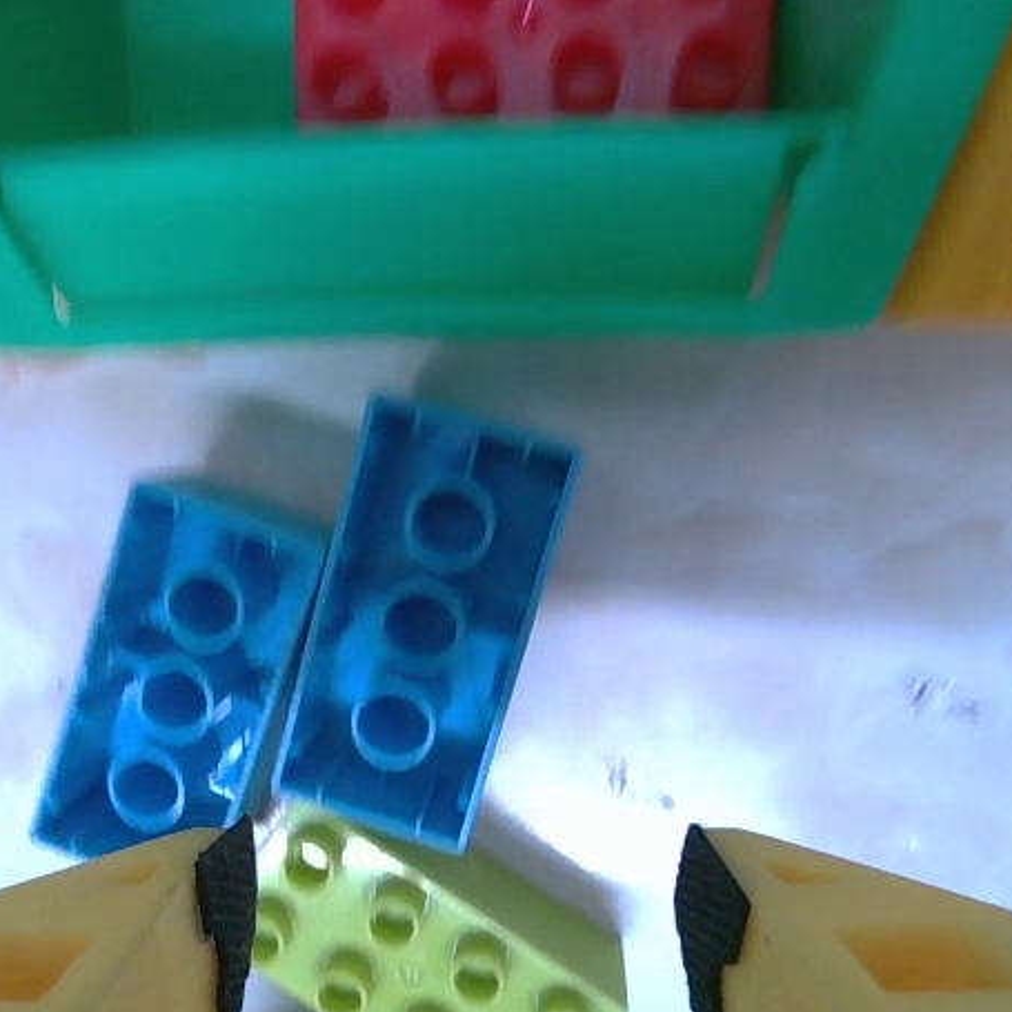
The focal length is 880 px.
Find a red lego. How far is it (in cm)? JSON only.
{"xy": [376, 58], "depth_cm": 11.5}
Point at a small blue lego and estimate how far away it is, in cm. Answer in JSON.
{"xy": [445, 537], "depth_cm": 12.9}
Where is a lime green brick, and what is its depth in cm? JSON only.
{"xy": [441, 959], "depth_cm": 14.1}
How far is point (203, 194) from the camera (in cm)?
10.1
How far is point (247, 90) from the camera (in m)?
0.14
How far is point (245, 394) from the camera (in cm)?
15.1
